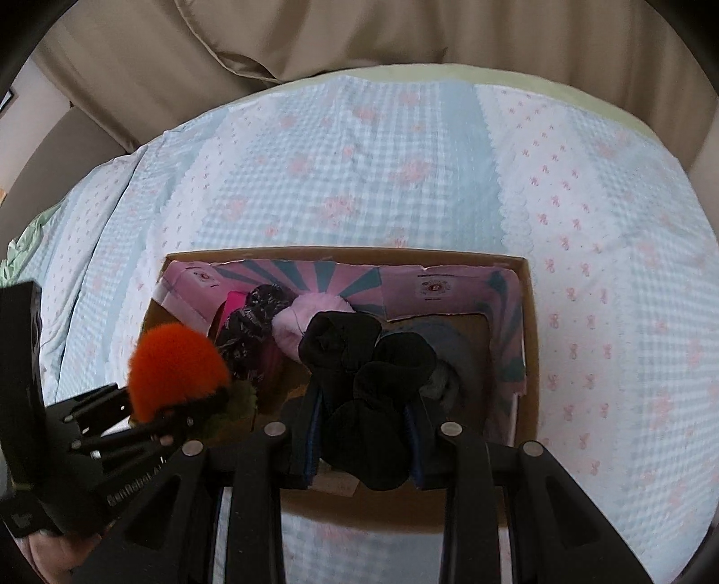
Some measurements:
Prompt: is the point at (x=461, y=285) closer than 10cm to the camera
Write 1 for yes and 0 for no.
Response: 0

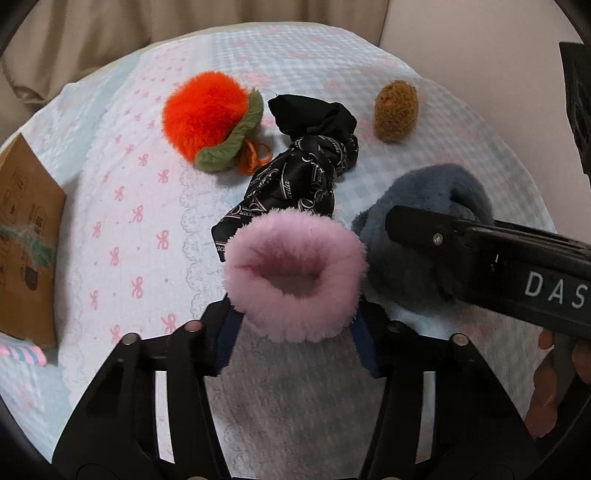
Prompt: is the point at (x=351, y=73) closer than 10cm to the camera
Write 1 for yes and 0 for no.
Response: 0

